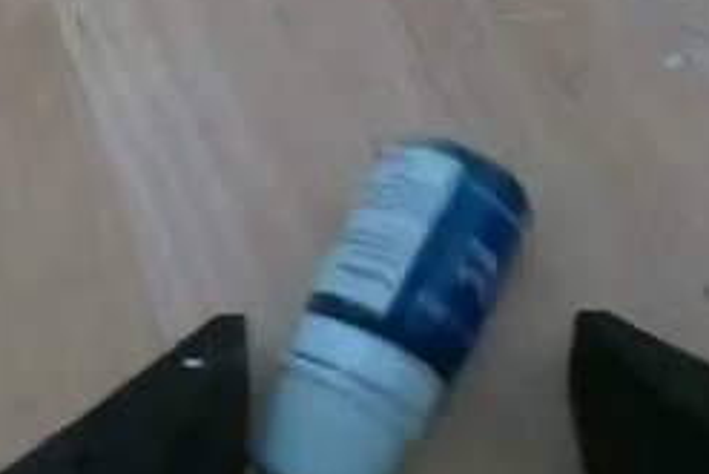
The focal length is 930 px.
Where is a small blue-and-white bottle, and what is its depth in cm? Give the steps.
Location: (406, 282)
Endpoints: (300, 320), (446, 399)
Size in pixels = sqrt((446 - 300)**2 + (399 - 320)**2) = 166 px
True size ~ 1.6 cm
Depth = focal length * true size / size in pixels = 930 * 1.6 / 166 = 9.0 cm
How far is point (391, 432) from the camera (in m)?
0.088
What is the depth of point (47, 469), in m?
0.069
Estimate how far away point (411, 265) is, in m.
0.087
